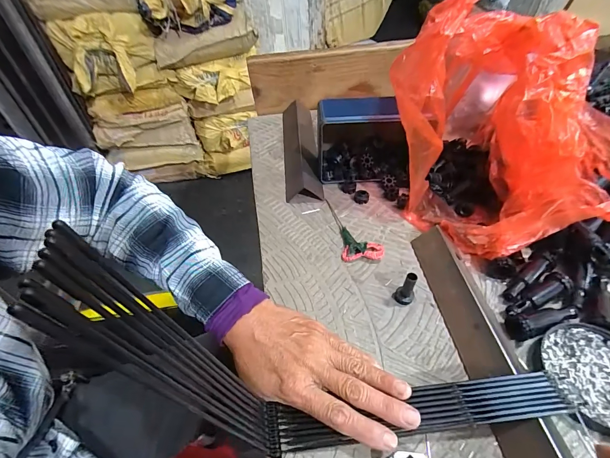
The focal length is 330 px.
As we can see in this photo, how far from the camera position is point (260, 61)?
55.5cm

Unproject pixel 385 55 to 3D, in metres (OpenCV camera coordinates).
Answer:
(0.138, -0.297, 0.570)

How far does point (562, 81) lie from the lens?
1.146 feet

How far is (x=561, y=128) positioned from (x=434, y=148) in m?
0.12

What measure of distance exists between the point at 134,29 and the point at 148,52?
11.8 cm

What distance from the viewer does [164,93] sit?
5.306 ft

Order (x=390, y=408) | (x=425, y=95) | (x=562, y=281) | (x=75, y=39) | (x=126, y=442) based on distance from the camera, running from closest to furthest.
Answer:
1. (x=390, y=408)
2. (x=562, y=281)
3. (x=425, y=95)
4. (x=126, y=442)
5. (x=75, y=39)

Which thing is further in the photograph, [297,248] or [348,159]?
[348,159]

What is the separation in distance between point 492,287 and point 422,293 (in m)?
0.07

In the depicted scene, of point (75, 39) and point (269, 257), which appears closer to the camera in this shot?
point (269, 257)

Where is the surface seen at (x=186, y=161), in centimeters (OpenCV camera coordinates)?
(-64.7, -36.7, 181.4)

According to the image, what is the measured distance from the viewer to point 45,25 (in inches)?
53.54

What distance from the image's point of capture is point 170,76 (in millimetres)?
1586

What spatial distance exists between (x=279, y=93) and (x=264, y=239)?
12.36 inches

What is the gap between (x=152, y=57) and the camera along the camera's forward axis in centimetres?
151.6

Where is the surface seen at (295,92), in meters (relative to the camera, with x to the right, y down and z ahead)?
(-0.017, -0.244, 0.595)

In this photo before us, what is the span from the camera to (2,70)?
4.557 feet

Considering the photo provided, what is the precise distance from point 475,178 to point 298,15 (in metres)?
2.10

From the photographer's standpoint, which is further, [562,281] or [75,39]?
[75,39]

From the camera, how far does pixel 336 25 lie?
2292 millimetres

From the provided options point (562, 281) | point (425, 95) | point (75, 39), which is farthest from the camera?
point (75, 39)

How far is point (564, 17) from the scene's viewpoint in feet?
1.12

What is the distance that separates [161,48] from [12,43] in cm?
56.6
